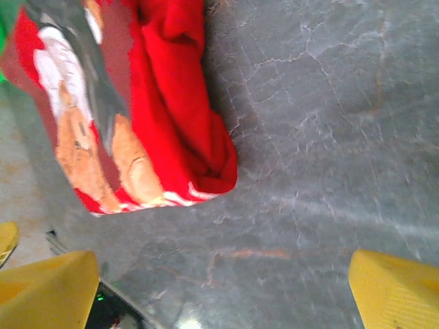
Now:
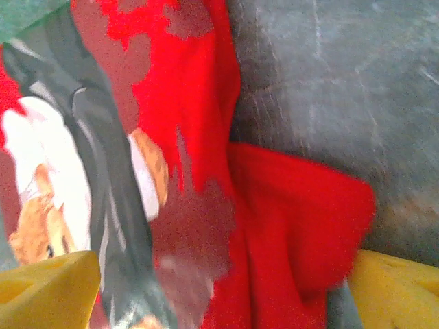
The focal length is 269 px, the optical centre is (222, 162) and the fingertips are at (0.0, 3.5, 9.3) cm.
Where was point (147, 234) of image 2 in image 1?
[100, 55]
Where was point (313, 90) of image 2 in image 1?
out of view
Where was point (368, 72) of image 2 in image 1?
out of view
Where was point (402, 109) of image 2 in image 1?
out of view
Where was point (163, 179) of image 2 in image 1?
[98, 12]
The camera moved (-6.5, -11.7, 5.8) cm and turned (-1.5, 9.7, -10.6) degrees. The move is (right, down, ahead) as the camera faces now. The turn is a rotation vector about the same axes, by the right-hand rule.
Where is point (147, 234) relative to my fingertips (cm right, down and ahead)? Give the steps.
In image 1: (100, 55)
Lens distortion: small
Without the rotation = (100, 55) rotated by (1.5, -9.7, 10.6) degrees = (64, 9)
Parallax in y = 9 - 234 = -225 px
Pixels from centre = 9 - 162 = -153 px
Depth = (focal length * move down - pixels from centre * move ahead) / parallax = (269 * (-11.7) - (-153) * 5.8) / (-225) = (-3147.3 - (-887.4)) / (-225) = -2259.9 / (-225) = 10.0 cm
Right of the camera = (x - centre x) * depth / focal length = (147 - 222) * 10.0 / 269 = -2.8 cm
Down from the camera = (y - centre y) * depth / focal length = (234 - 162) * 10.0 / 269 = 2.7 cm
Offset = (right, down, depth) - fingertips = (-2.8, 2.7, 10.0) - (0.0, 3.5, 9.3) = (-2.8, -0.8, 0.7) cm
Would closing now pinch that exact spot? maybe
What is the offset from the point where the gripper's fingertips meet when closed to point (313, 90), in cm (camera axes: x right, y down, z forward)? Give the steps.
In image 1: out of view, so can't triangulate
Estimated depth ~ 9.4 cm
Right of the camera = (x - centre x) * depth / focal length = (313 - 222) * 9.4 / 269 = 3.2 cm
Down from the camera = (y - centre y) * depth / focal length = (90 - 162) * 9.4 / 269 = -2.5 cm
Offset = (right, down, depth) - fingertips = (3.2, -2.5, 9.4) - (0.0, 3.5, 9.3) = (3.2, -6.0, 0.1) cm
Would closing now pinch that exact spot? no
